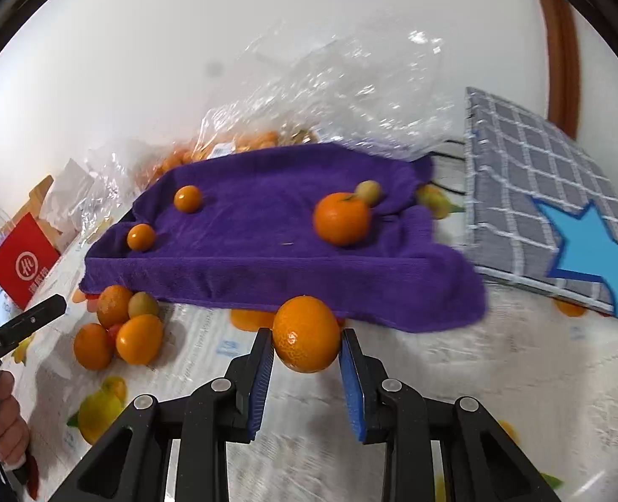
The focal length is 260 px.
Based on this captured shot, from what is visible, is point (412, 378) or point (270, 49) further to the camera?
point (270, 49)

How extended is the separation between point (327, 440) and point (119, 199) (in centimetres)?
45.6

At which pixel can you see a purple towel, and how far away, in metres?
(259, 236), 0.230 metres

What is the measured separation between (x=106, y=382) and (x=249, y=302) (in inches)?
5.47

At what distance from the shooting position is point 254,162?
0.324m

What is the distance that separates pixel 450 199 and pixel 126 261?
1.045ft

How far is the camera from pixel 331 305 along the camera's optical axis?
155 millimetres

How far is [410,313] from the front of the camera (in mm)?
137

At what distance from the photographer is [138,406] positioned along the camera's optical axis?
0.057m

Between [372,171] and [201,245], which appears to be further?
[372,171]

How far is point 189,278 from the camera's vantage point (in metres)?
0.173

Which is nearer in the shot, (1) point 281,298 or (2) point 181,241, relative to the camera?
(1) point 281,298

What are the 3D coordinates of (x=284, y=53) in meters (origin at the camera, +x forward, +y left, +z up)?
(0.363, 0.042, 0.351)

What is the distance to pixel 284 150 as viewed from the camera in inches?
12.24

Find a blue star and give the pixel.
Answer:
[546,202]

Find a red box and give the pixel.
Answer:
(23, 261)

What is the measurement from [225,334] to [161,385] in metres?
0.060

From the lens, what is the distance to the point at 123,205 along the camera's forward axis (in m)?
0.361

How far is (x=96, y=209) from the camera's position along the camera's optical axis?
0.338 metres

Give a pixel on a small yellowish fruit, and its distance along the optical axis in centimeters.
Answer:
[369,192], 22.6 centimeters

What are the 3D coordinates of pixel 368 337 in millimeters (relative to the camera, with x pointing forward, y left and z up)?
(146, -36, -51)
